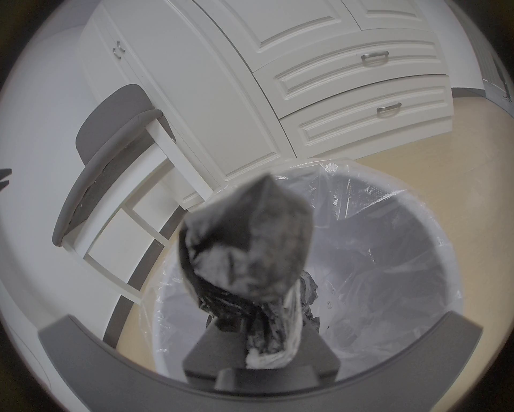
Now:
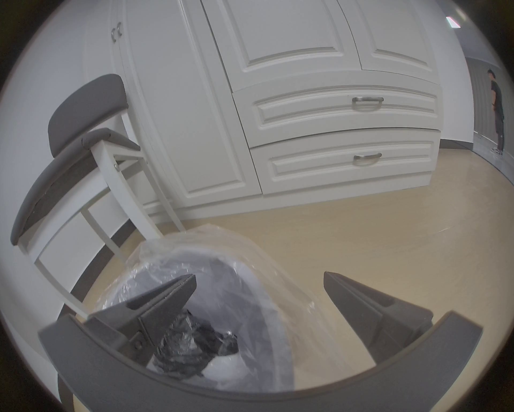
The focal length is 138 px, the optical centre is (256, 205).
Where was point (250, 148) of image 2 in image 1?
[279, 119]
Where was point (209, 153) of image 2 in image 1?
[241, 133]
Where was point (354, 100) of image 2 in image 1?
[363, 57]
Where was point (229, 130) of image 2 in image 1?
[256, 107]
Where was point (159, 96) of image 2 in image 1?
[183, 92]
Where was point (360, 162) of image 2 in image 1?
[383, 114]
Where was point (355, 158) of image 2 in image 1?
[378, 110]
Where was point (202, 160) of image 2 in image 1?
[236, 141]
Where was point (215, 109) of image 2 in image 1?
[239, 91]
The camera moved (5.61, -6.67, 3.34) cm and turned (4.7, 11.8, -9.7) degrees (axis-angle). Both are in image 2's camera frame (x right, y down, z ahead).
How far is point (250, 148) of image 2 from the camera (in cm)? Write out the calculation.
In image 1: (279, 119)
Lens distortion: too large to triangulate
Depth: about 44.2 cm
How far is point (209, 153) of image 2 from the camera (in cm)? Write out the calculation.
In image 1: (241, 133)
Lens distortion: too large to triangulate
Depth: about 47.1 cm
